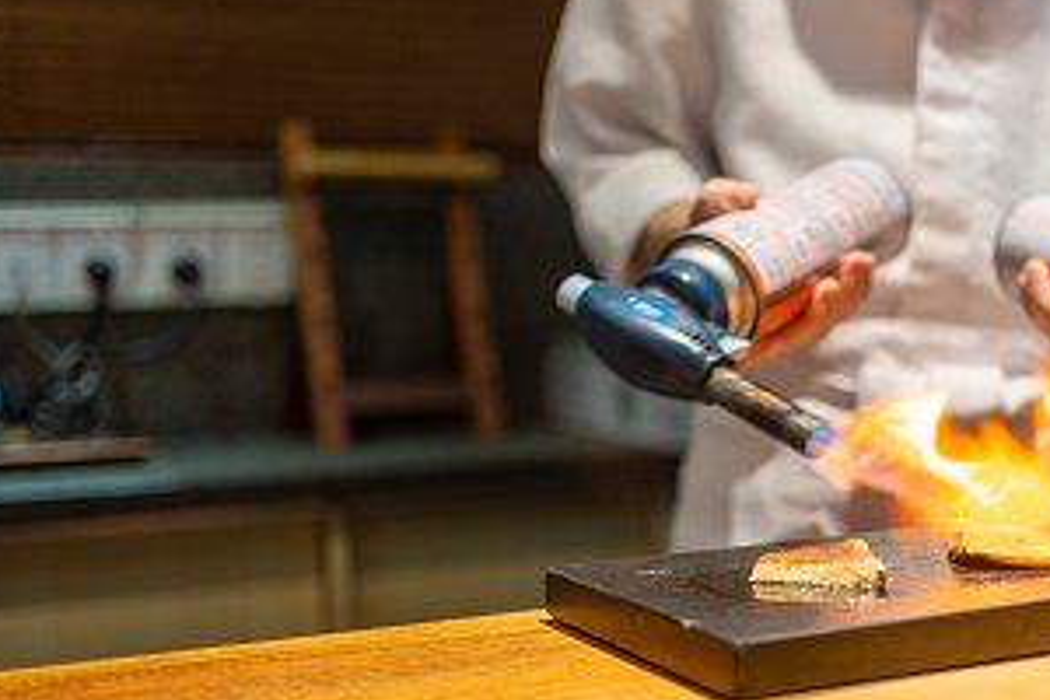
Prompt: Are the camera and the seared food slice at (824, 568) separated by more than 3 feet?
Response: Yep

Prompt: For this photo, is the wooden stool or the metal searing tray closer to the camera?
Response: The metal searing tray

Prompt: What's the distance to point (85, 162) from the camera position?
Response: 9.3 feet

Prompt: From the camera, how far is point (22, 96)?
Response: 9.1 feet

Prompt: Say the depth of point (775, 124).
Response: 6.0 feet

